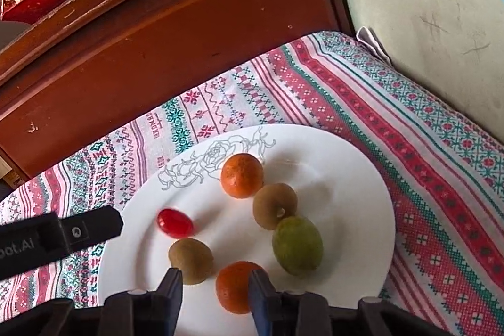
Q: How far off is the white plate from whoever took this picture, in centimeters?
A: 22.3
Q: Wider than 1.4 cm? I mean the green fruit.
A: Yes.
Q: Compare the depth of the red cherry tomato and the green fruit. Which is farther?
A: red cherry tomato
